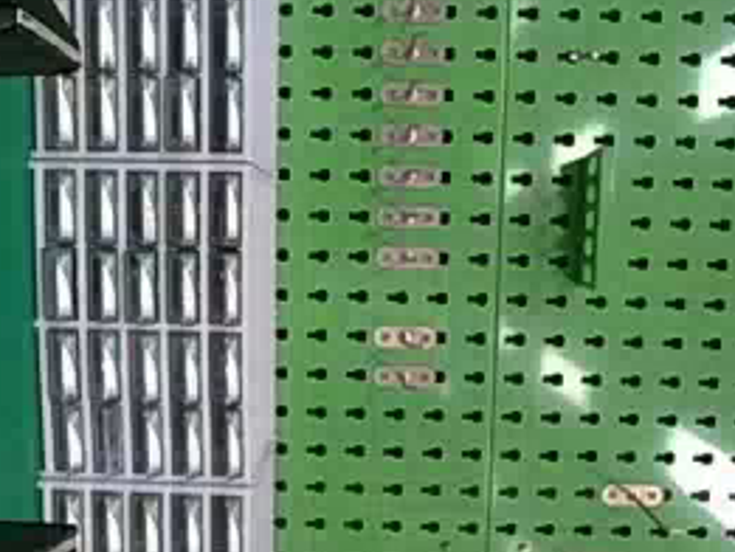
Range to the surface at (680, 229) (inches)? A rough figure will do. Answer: 30 in
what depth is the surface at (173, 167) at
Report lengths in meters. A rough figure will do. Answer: 0.61 m
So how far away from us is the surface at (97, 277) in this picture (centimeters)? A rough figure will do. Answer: 63 cm
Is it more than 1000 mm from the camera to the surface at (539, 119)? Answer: no
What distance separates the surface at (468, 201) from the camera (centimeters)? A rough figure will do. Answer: 76 cm
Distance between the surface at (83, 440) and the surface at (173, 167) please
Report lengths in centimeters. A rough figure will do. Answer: 30 cm
